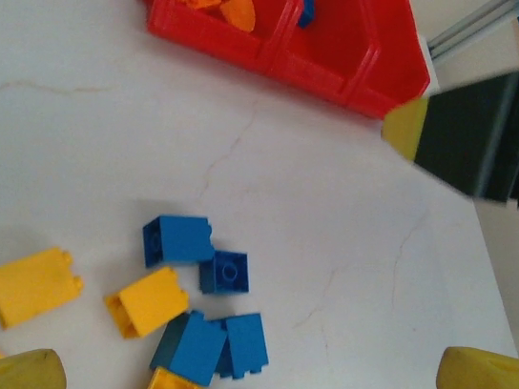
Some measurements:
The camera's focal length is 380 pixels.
**Question:** Moving from the yellow brick at <24, 288> to the blue lego at <174, 238>, does the horizontal pixel coordinate increase?
a) yes
b) no
**Answer:** a) yes

**Question:** Which way should the gripper drift, left or right, to bump into the yellow brick at <24, 288>?
a) right
b) left
**Answer:** b) left

